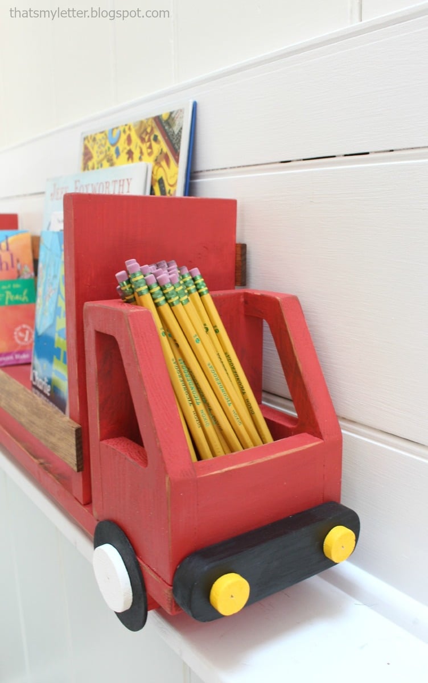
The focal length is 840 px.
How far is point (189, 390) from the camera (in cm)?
62.3
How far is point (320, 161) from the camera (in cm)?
65.5
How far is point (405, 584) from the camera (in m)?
0.628
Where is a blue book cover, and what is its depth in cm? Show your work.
Position in the image: (50, 324)
Opposite edges: (50, 231), (53, 404)
Apparent size = sqrt((53 - 50)^2 + (404 - 231)^2) = 173 px
Physical size ≈ 16.9 cm
Depth = focal length * physical size / apparent size = 840 * 16.9 / 173 = 82.1 cm
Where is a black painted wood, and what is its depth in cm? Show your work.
Position in the image: (261, 558)
Opposite edges: (174, 596), (357, 517)
Apparent size = sqrt((357 - 174)^2 + (596 - 517)^2) = 199 px
Physical size ≈ 13.7 cm
Depth = focal length * physical size / apparent size = 840 * 13.7 / 199 = 57.8 cm
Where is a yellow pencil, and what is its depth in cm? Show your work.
Position in the image: (230, 356)
Opposite edges: (194, 267), (269, 443)
Apparent size = sqrt((269 - 194)^2 + (443 - 267)^2) = 191 px
Physical size ≈ 14.9 cm
Depth = focal length * physical size / apparent size = 840 * 14.9 / 191 = 65.5 cm
